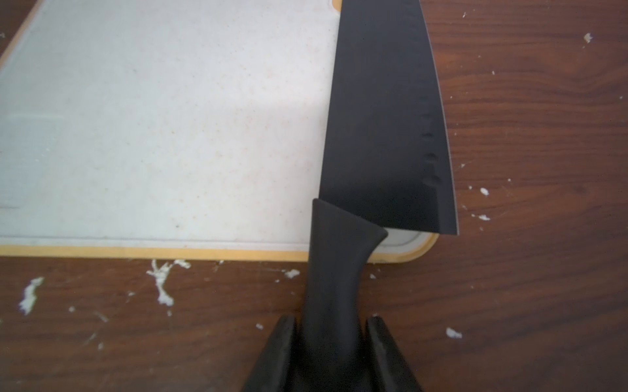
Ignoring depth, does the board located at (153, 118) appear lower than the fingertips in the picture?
No.

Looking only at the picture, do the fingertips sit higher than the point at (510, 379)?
Yes.

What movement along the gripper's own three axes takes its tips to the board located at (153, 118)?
Left 10.2 cm; up 6.8 cm; forward 7.5 cm.

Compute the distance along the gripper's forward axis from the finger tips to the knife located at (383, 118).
6.7 cm.

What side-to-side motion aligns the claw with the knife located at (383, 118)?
Right 3.5 cm.

